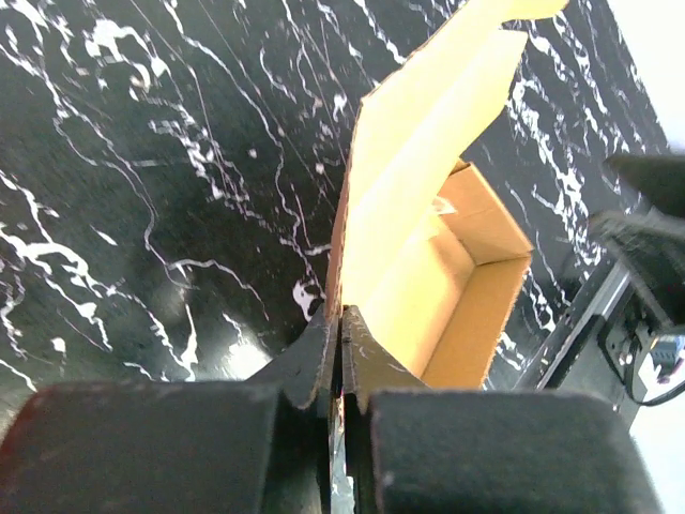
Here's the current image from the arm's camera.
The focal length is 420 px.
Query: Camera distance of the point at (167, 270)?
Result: around 9in
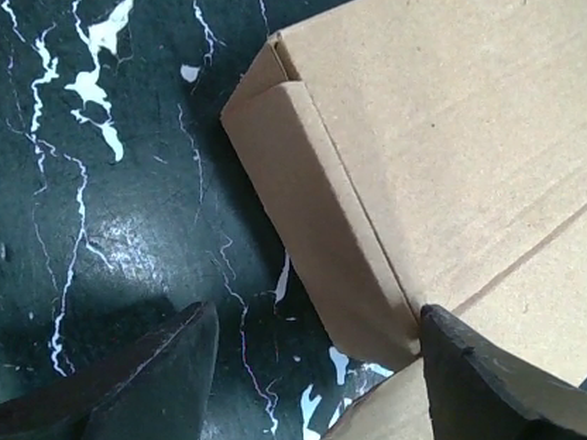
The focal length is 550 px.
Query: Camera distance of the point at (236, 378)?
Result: around 7in
